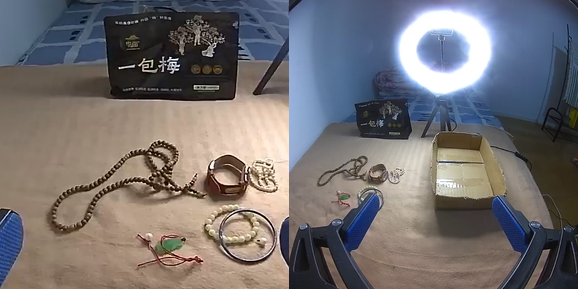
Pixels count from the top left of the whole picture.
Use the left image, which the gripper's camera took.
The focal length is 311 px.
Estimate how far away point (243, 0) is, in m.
1.206
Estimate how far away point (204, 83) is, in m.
0.556
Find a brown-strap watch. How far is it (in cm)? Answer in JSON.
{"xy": [228, 177], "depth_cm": 41.2}
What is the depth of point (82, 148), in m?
0.467
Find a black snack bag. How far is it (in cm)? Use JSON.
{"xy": [172, 55], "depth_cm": 54.6}
